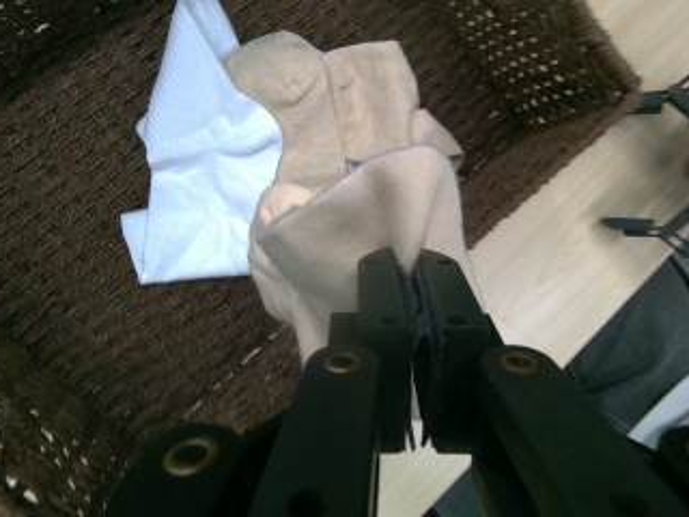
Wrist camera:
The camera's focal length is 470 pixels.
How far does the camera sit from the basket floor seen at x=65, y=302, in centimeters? around 31.0 cm
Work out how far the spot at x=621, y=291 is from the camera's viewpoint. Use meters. around 0.401 m
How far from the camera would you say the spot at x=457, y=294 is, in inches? around 3.5 in
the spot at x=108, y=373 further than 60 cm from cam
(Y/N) N
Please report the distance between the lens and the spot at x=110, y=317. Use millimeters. around 316 mm
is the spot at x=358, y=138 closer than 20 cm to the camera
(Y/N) N
